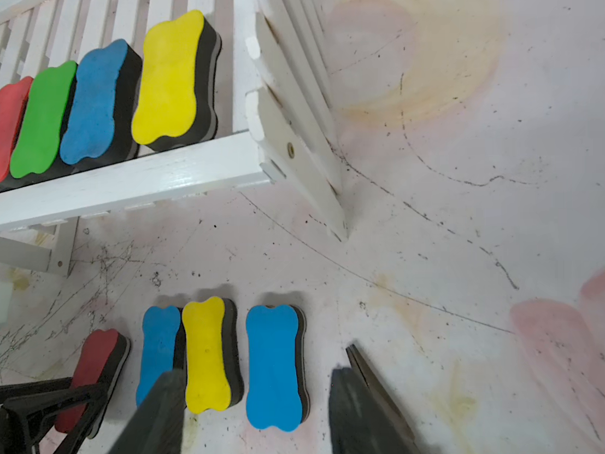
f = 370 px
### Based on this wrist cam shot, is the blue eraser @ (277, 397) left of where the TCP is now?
no

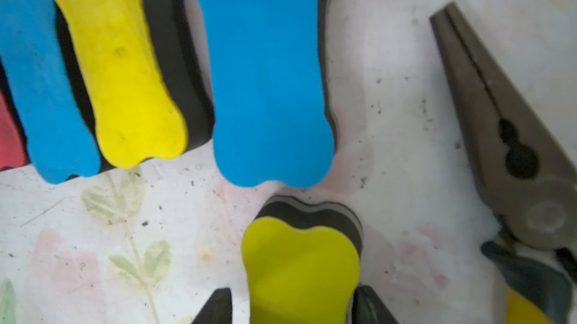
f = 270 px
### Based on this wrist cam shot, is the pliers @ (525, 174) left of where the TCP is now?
no

